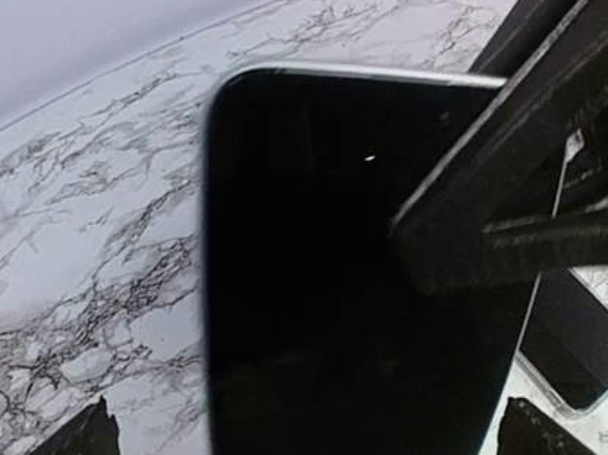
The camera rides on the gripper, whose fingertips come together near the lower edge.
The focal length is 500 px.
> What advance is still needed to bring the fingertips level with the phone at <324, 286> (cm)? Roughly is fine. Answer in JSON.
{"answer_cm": 2}
